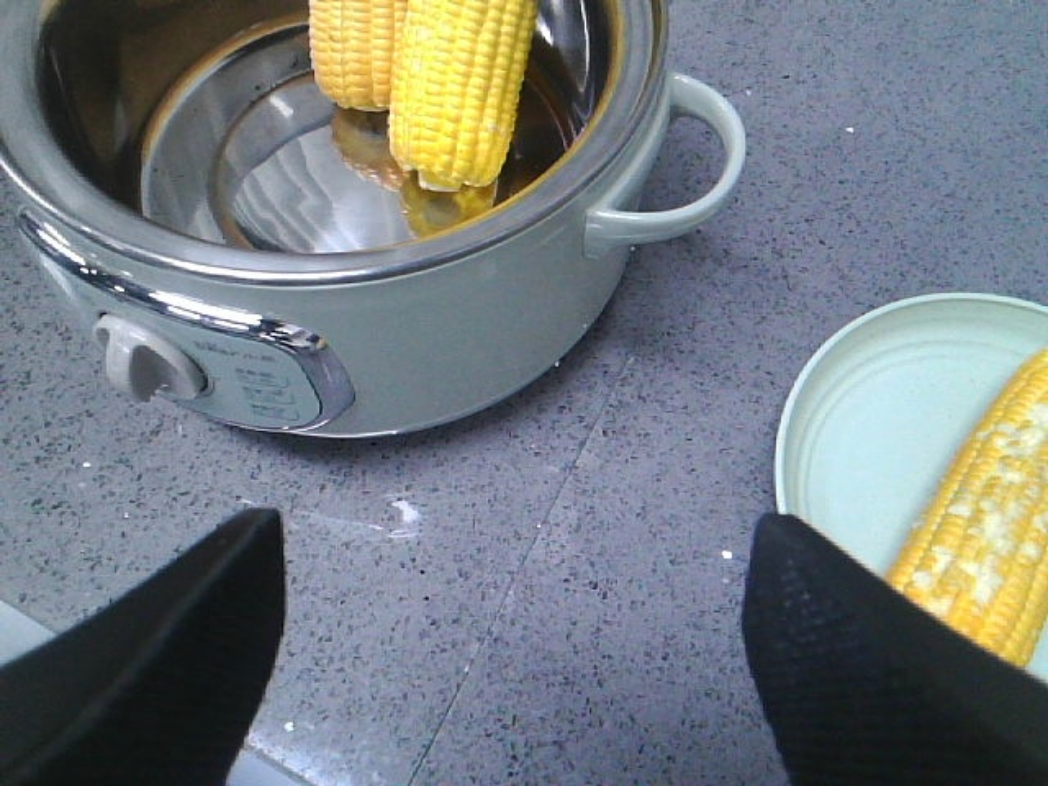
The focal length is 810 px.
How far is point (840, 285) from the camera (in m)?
0.405
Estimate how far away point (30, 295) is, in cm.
38.0
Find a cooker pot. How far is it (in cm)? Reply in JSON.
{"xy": [256, 282], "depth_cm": 23.6}
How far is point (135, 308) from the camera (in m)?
0.252
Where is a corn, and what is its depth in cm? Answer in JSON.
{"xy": [460, 61], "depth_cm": 30.5}
